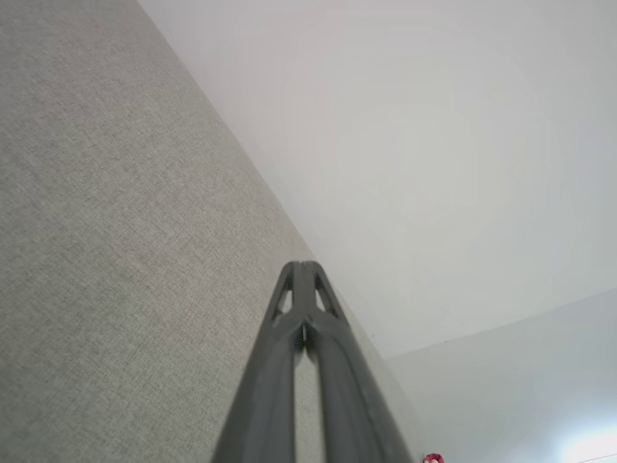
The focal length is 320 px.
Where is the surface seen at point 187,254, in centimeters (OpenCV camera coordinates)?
(-8.8, 1.6, 23.1)

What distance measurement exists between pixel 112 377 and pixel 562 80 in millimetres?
649

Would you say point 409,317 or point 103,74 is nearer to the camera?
point 103,74

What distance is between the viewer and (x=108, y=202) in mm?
192

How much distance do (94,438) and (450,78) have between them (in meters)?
0.583

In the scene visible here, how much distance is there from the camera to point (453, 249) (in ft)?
2.173

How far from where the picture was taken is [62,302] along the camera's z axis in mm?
151

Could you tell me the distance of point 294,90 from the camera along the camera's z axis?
1.722 ft

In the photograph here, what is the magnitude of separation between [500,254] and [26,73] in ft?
2.469

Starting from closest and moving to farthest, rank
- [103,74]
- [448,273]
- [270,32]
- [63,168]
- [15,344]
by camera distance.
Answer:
[15,344], [63,168], [103,74], [270,32], [448,273]

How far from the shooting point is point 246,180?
0.361 metres

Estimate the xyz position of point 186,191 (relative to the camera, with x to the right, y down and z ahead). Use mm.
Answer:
(-101, -33, 259)

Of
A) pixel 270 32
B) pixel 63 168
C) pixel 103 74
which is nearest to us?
pixel 63 168

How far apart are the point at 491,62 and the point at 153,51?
47.4 cm

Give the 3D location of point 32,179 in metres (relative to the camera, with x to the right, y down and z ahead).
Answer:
(-0.145, -0.027, 0.158)

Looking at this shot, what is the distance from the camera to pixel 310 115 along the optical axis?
546 mm

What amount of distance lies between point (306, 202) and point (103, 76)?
0.437 metres

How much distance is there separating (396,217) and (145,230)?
0.515 metres

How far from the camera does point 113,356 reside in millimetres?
162

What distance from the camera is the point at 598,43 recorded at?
432mm

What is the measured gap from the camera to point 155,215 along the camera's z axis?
8.67 inches

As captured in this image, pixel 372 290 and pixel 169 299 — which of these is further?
pixel 372 290

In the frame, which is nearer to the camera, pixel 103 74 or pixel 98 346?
pixel 98 346
